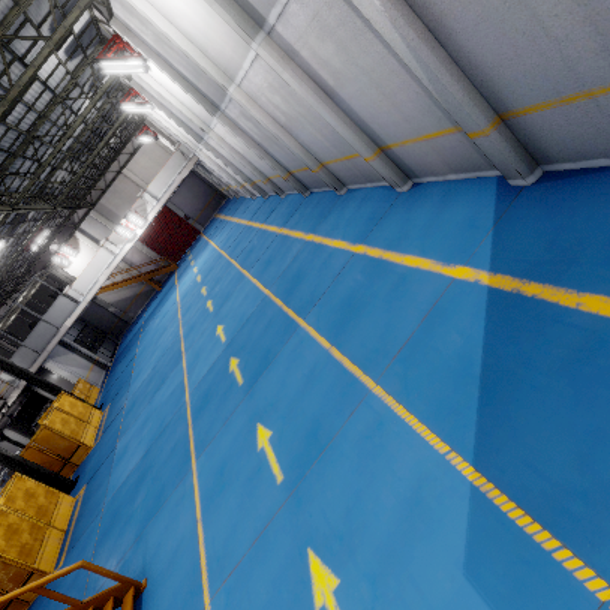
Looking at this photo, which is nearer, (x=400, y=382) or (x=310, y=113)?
(x=400, y=382)

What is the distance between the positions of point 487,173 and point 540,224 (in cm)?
210

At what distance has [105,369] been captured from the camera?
3679 cm

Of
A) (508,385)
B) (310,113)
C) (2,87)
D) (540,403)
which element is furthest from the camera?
(2,87)

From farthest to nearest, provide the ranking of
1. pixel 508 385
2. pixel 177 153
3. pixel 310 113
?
pixel 177 153, pixel 310 113, pixel 508 385

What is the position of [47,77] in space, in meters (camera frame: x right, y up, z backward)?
(-8.93, 7.92, -17.82)

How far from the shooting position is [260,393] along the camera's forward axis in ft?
32.8

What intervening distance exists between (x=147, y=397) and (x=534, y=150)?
1649cm

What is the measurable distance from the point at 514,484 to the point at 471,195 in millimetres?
5232

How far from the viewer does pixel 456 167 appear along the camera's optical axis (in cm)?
832

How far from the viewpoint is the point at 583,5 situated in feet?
13.5

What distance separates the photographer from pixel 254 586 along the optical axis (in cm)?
614

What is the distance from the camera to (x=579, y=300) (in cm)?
470

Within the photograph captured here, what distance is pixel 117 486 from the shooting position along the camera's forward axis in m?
14.5

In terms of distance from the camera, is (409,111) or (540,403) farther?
(409,111)

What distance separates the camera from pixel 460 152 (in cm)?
777

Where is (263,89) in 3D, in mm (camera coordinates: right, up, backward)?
(-955, 5136, -11801)

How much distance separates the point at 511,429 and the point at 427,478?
104 cm

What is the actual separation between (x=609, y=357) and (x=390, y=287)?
442cm

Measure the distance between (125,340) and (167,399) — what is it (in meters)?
25.4

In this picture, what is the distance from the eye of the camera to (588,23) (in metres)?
4.23

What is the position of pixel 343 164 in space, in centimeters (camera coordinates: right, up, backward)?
(105, 361, -1249)

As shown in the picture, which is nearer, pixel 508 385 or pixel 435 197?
pixel 508 385
